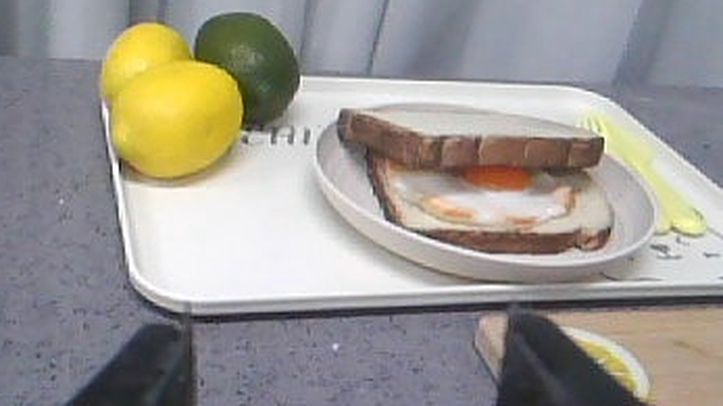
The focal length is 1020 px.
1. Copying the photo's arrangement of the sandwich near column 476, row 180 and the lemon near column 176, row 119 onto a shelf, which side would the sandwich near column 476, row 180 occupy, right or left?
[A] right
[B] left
[A]
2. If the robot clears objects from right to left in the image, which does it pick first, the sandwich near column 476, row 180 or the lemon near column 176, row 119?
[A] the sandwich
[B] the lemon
[A]
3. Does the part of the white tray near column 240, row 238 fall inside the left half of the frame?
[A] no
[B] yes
[B]
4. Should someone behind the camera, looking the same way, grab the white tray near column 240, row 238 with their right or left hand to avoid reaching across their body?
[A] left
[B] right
[A]
